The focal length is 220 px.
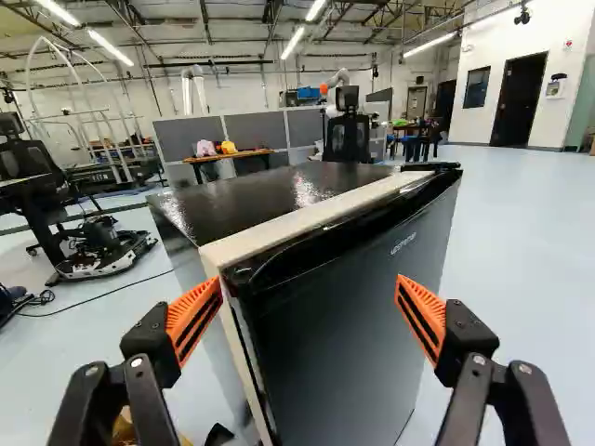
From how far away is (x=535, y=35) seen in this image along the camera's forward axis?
14.672 ft

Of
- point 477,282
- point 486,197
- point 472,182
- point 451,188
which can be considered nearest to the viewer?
point 451,188

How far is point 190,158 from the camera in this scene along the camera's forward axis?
2.437m

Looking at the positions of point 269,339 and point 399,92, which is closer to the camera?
point 269,339

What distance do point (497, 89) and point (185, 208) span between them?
799.5 cm

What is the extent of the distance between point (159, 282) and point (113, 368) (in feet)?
5.642

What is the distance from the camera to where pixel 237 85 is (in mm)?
6621

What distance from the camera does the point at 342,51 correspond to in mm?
6970

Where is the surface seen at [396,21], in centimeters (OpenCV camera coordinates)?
(277.5, -647.8, 668.8)

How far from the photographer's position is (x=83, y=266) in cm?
159.1

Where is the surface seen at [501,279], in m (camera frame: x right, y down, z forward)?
(1.132, 0.275, 1.268)

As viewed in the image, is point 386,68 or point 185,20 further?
point 386,68

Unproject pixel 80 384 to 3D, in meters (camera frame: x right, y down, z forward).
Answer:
(-0.098, 0.066, 0.092)

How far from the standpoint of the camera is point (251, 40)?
628.7cm

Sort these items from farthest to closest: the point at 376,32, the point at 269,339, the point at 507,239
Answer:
the point at 376,32, the point at 507,239, the point at 269,339

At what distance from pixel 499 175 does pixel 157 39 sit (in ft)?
27.246

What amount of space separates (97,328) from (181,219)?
1.446 m

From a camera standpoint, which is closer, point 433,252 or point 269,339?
point 269,339

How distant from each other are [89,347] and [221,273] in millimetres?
1444

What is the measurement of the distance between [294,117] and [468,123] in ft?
19.779

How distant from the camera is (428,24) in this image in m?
6.529

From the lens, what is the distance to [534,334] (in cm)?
92.3

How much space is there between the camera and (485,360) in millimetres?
103
